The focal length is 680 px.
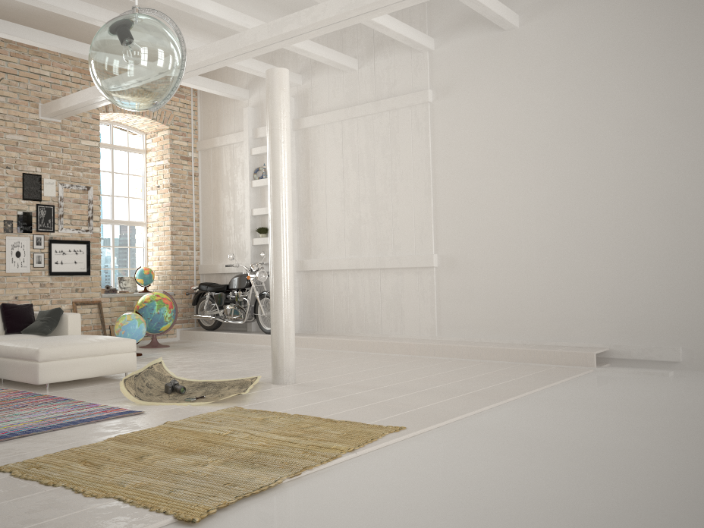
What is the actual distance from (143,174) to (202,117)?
1492 mm

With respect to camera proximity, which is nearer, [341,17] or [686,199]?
[341,17]

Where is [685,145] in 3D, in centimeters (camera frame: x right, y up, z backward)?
(351, 127, -774)

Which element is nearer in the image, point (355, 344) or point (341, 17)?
point (341, 17)

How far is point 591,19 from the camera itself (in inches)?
325

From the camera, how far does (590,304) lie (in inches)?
326

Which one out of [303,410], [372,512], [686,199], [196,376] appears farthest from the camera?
[686,199]

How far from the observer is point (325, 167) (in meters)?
10.4

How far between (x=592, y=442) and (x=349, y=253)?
19.9 feet

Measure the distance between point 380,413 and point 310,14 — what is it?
3856mm

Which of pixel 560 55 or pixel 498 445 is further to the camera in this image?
pixel 560 55

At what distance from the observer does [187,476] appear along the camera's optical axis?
3.44m

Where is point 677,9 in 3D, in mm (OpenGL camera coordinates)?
(3464, 2741, -7778)

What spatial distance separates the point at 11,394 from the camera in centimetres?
588

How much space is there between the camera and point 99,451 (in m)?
3.91

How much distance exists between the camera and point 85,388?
20.7ft

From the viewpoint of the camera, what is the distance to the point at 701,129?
7661mm

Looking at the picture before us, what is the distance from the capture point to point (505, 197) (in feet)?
29.0

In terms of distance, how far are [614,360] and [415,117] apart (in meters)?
3.99

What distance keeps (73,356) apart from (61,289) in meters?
3.72

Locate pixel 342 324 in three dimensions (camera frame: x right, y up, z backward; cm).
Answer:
(-15, -90, -1021)

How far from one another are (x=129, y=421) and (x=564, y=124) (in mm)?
6175

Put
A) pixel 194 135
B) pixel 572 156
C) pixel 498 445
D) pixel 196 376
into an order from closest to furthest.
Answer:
pixel 498 445, pixel 196 376, pixel 572 156, pixel 194 135
